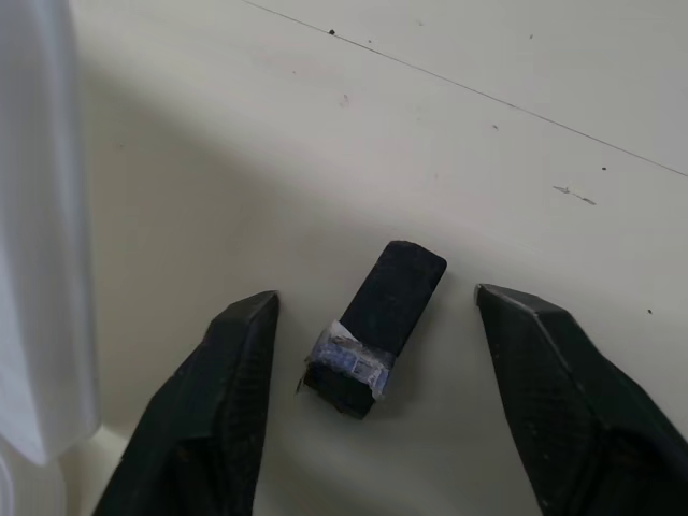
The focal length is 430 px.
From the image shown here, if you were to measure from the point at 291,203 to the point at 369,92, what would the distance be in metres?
0.05

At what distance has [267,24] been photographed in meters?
0.15

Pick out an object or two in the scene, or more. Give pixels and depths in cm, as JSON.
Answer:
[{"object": "small black block", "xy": [377, 328], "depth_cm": 8.8}]

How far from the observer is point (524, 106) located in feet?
0.43

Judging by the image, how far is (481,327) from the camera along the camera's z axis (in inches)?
3.97

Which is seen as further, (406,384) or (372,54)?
(372,54)

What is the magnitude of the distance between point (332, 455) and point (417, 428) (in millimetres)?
19

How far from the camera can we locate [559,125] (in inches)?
5.09

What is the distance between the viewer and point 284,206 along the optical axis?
0.373 feet

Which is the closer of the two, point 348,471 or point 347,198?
point 348,471

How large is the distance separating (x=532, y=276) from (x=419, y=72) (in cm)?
7.7

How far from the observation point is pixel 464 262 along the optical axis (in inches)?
4.23

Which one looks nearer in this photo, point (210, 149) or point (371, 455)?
point (371, 455)

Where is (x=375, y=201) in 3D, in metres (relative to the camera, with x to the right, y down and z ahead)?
(0.010, -0.015, 0.115)

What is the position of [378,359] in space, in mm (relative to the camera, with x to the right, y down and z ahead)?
(8, 20, 85)

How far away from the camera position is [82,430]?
0.247 feet

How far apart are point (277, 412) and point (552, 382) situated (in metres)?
0.06

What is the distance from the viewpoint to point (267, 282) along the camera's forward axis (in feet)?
0.34
